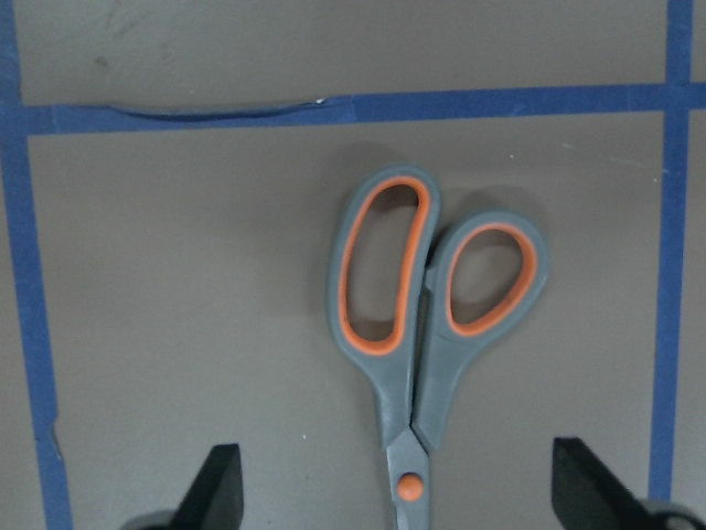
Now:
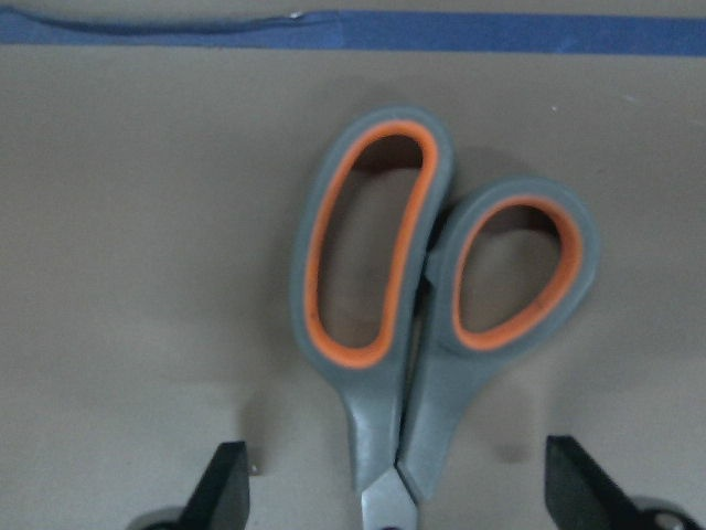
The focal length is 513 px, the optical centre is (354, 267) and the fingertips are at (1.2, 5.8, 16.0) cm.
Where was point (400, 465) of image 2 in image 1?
[414, 425]
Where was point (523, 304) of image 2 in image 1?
[497, 300]
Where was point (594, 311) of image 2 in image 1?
[548, 302]
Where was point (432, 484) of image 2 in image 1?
[439, 436]
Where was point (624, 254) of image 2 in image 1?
[568, 259]
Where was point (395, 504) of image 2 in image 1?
[411, 454]
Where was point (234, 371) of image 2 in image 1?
[285, 362]
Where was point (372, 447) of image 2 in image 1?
[392, 413]
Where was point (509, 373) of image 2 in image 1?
[490, 351]
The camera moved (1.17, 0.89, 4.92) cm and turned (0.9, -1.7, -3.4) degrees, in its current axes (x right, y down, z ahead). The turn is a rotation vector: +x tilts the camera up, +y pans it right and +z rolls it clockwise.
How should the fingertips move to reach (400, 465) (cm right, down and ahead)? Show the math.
Same point in image 1: (414, 425)
Lens distortion: small
Corrected for the turn = (414, 425) rotated by (-0.9, 1.7, 3.4) degrees = (420, 438)
Disparity in y = 438 - 465 = -27 px
Pixels from centre = 438 - 267 = 171 px
Depth = (focal length × move down - pixels from centre × move ahead) / disparity = (513 × 0.89 - 171 × 4.92) / (-27) = (456.57 - 841.32) / (-27) = -384.75 / (-27) = 14.2 cm
Right of the camera = (x - centre x) × depth / focal length = (400 - 354) × 14.2 / 513 = 1.3 cm
Down from the camera = (y - centre y) × depth / focal length = (465 - 267) × 14.2 / 513 = 5.5 cm
Offset = (right, down, depth) - fingertips = (1.3, 5.5, 14.2) - (1.2, 5.8, 16.0) = (0.1, -0.3, -1.8) cm
Between the fingers? yes
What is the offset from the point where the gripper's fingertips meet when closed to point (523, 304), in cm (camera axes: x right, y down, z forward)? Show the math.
Same point in image 1: (497, 300)
Lens distortion: small, but there's too little parallax to triangulate reliably
Depth by eye ≈ 14.5 cm
Right of the camera = (x - centre x) × depth / focal length = (523 - 354) × 14.5 / 513 = 4.8 cm
Down from the camera = (y - centre y) × depth / focal length = (304 - 267) × 14.5 / 513 = 1.0 cm
Offset = (right, down, depth) - fingertips = (4.8, 1.0, 14.5) - (1.2, 5.8, 16.0) = (3.6, -4.8, -1.5) cm
Between the fingers? no
